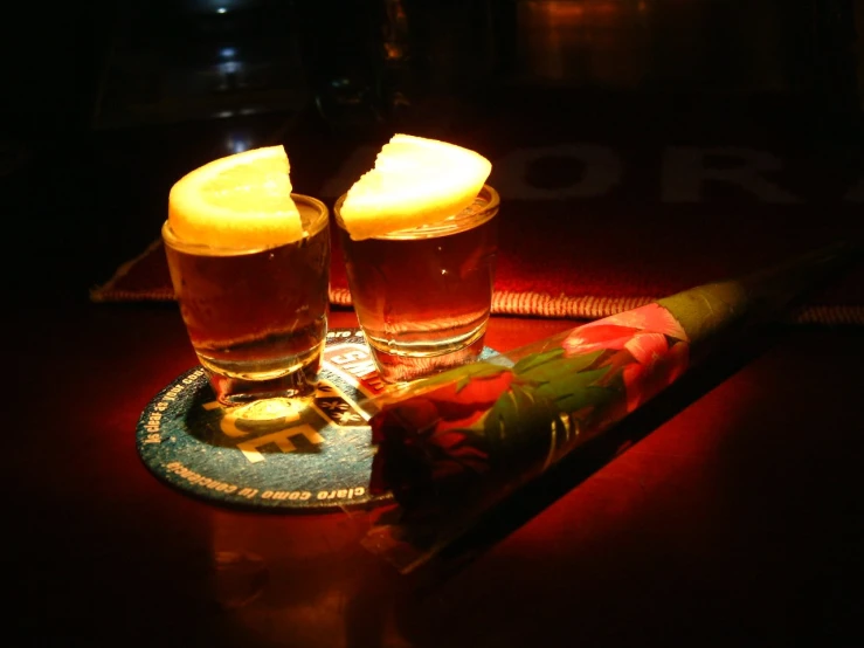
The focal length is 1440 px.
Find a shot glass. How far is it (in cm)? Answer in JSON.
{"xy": [256, 309], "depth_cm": 39.7}
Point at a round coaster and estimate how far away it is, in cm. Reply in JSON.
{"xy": [270, 438], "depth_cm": 40.3}
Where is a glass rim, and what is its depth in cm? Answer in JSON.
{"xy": [250, 249], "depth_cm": 39.0}
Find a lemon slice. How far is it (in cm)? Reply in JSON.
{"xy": [413, 186], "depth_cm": 40.1}
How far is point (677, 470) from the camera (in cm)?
38.7
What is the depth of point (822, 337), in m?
0.455
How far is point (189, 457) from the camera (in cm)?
39.5
